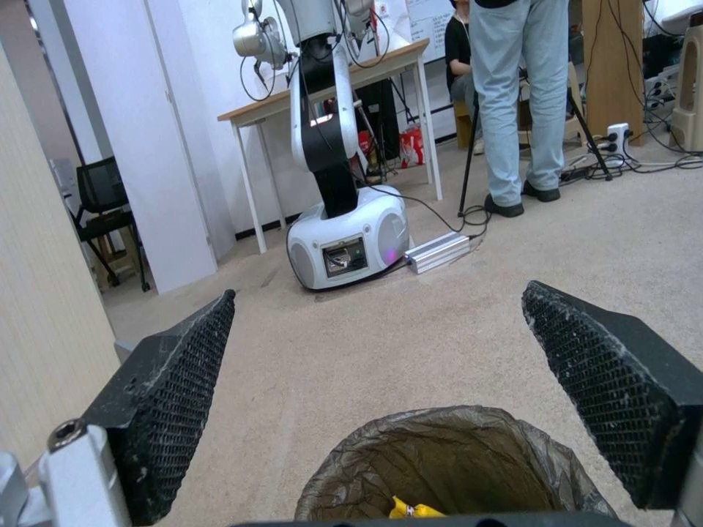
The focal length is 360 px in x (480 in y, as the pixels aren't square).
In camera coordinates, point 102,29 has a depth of 6.1 feet.
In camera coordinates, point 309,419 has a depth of 2.7 feet.
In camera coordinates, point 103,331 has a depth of 4.2 feet.
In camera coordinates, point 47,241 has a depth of 3.8 feet.
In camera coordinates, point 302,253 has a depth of 4.7 feet.
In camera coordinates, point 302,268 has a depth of 4.8 feet.
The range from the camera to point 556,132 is 4.9 feet.
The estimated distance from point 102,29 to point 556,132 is 7.4 feet.
